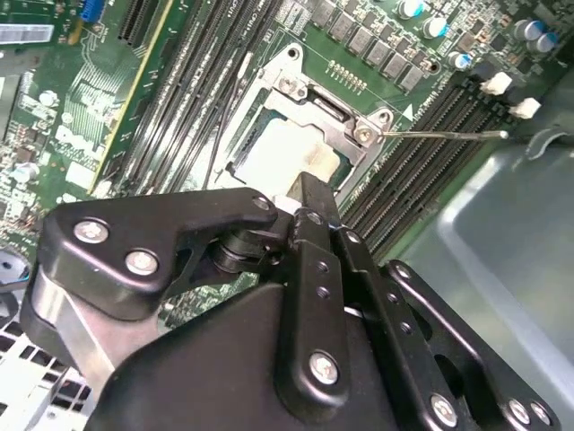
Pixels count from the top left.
Does pixel (74, 270) or pixel (555, 134) sit farther from the camera?
1. pixel (74, 270) 2. pixel (555, 134)
2
Does pixel (534, 77) or pixel (117, 243) sit farther from the camera?
1. pixel (534, 77) 2. pixel (117, 243)
1
How far does pixel (285, 59) lie from the point of view of this shot?
1. 0.455 metres 2. 0.279 metres 3. 0.742 metres 4. 0.171 metres
4
